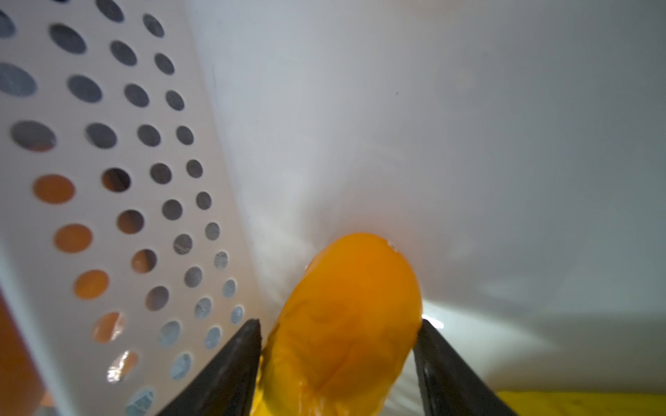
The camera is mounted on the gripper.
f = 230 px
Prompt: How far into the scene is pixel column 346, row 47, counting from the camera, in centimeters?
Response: 9.0 centimeters

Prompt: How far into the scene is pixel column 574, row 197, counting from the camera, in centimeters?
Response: 7.7 centimeters

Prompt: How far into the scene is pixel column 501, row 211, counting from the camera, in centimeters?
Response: 8.6 centimeters

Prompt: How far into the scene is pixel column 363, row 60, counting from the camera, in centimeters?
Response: 8.9 centimeters

